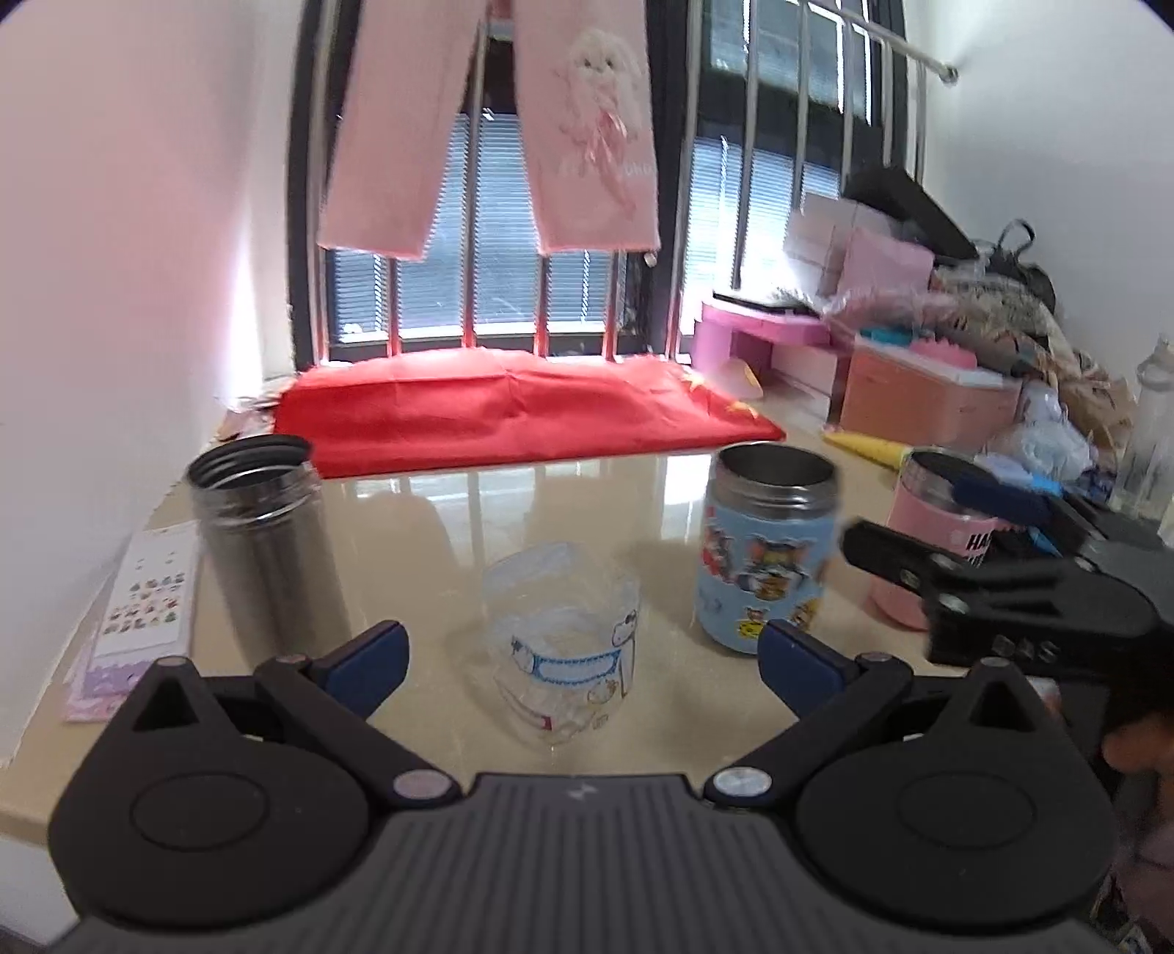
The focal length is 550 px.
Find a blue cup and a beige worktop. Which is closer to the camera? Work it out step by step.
Blue cup: at (767, 547), depth: about 28.9 cm
Beige worktop: at (439, 514), depth: about 48.3 cm
Compare the depths: 28.9 < 48.3
Closer to the camera: blue cup
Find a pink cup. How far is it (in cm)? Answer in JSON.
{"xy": [922, 516], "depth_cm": 31.7}
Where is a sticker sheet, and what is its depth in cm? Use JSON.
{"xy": [150, 595], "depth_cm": 32.4}
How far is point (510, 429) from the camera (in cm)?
66.1
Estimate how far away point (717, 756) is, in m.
0.26
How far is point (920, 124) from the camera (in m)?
0.96
